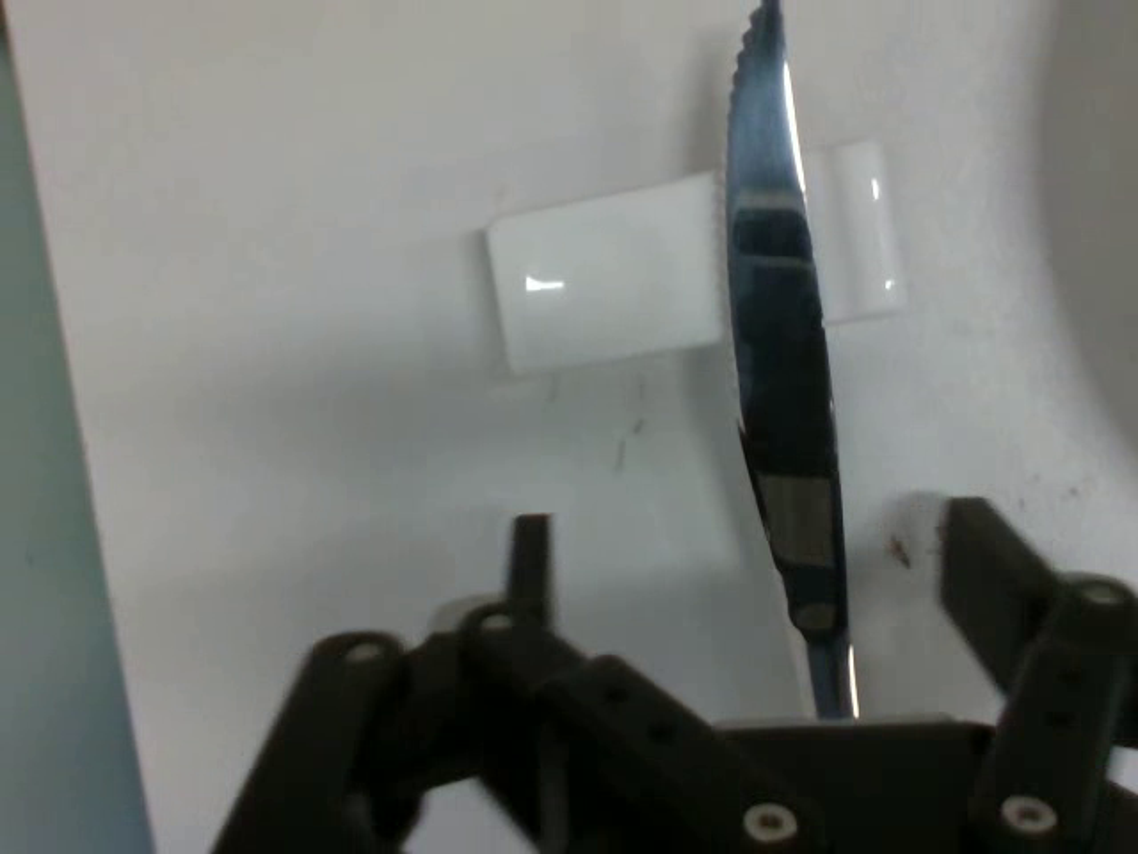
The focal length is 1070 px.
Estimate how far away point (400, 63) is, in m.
0.217
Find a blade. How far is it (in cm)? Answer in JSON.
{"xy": [788, 436], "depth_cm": 20.0}
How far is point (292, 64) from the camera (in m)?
0.221
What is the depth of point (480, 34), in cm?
21.4
